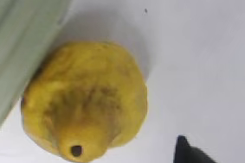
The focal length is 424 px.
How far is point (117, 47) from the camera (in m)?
0.236
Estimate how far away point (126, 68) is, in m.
0.229
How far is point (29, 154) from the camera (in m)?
0.286
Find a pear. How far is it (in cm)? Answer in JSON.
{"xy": [84, 100], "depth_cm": 20.7}
